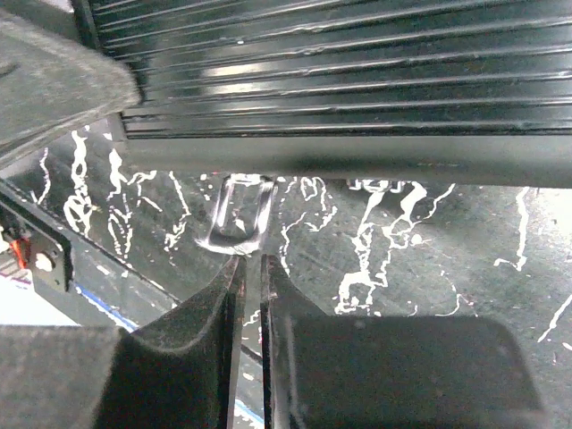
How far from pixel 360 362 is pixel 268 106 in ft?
0.292

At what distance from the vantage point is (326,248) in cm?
20.8

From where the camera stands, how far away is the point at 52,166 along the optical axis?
284mm

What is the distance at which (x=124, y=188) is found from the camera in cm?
25.8

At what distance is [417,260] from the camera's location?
18.7 centimetres

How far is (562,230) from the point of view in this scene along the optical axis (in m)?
0.154

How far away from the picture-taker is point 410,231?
7.18 inches

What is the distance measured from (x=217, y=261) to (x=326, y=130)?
166 millimetres

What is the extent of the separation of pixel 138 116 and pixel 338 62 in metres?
0.072

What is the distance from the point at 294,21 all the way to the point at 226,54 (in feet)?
0.073

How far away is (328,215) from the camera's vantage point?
0.649 ft

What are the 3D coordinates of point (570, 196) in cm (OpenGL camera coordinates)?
(10.6, 0.7, -14.8)

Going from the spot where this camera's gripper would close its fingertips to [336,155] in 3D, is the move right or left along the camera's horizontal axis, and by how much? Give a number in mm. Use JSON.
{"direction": "right", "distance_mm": 27}

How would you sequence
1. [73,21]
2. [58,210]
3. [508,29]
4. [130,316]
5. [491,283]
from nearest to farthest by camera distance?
[508,29] < [73,21] < [491,283] < [58,210] < [130,316]

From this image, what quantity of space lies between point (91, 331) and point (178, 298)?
0.269 m

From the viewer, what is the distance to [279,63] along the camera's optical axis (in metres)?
0.103

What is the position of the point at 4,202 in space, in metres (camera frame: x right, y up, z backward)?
(-0.252, 0.011, -0.334)

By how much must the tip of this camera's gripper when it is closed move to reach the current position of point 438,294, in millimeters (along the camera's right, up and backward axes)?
(88, -20, -42)

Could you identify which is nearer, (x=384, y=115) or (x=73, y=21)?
(x=384, y=115)

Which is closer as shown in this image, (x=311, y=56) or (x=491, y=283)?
(x=311, y=56)

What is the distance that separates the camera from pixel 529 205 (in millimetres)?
155

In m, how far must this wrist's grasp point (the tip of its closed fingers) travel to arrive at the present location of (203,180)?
0.092

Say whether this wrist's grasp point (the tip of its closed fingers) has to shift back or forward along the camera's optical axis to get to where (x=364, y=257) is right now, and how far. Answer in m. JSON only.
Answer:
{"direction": "forward", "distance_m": 0.051}

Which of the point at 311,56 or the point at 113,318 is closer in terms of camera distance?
the point at 311,56

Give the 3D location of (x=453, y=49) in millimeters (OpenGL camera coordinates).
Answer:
(36, 36, -85)

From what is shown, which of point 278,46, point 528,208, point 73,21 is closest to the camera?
point 278,46

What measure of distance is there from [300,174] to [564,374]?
163 mm
